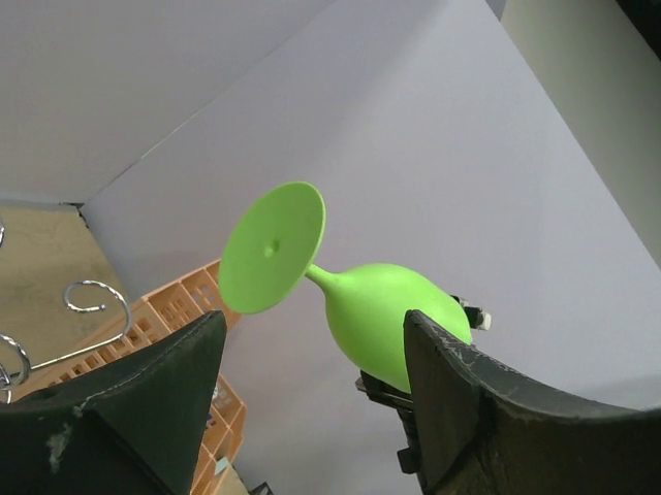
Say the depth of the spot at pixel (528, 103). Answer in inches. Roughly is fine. 29 inches
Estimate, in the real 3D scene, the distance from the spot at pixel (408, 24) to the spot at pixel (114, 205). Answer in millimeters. 734 millimeters
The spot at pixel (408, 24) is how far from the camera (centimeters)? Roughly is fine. 77 centimeters
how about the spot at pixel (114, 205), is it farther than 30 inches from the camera yep
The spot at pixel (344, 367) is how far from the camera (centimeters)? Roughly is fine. 82 centimeters
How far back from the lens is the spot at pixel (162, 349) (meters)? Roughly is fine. 0.10 meters
